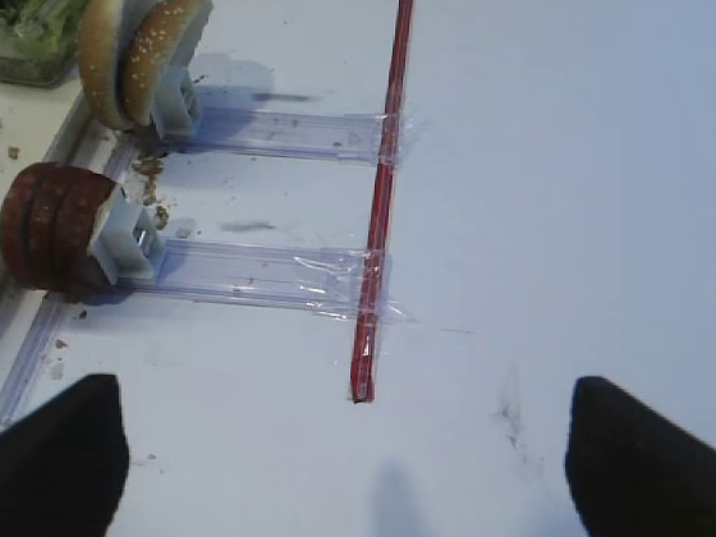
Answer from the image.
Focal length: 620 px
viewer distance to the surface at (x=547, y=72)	41.0 cm
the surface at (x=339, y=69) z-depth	41.5 cm
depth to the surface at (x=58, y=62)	38.4 cm
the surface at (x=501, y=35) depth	43.0 cm
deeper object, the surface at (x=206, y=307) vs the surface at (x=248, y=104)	The surface at (x=248, y=104)
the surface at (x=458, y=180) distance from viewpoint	35.8 cm
